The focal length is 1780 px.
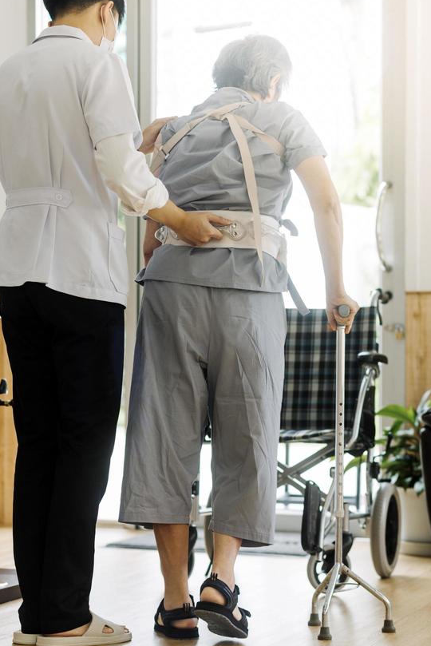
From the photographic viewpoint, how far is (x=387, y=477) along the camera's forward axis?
6663 millimetres

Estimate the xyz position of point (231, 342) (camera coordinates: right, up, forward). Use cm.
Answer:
(4, -4, 401)

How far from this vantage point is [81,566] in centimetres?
382

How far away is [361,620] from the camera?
4.55 meters

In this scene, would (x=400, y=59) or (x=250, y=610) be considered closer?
(x=250, y=610)

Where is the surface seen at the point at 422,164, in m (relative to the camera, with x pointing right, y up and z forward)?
(0.83, 0.63, 7.15)

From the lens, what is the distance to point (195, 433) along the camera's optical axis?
13.5 ft

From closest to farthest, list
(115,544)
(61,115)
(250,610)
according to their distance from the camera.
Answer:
(61,115)
(250,610)
(115,544)

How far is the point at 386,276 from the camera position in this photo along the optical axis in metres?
7.34

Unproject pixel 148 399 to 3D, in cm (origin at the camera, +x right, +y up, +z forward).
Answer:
(-15, -18, 409)

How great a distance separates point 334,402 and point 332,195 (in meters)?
1.87

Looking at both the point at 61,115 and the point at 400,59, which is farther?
the point at 400,59

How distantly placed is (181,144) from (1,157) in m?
0.52

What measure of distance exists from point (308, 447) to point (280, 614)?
355cm

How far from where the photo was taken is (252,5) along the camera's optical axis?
7728mm

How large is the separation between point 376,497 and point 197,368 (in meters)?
1.73

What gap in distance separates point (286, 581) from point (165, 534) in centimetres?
151

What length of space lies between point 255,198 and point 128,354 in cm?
379

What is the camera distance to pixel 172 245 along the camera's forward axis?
4145mm

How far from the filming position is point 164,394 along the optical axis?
410 centimetres

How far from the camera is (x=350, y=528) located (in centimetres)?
720

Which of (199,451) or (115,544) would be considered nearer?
(199,451)

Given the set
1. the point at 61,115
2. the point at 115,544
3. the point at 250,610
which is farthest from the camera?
the point at 115,544
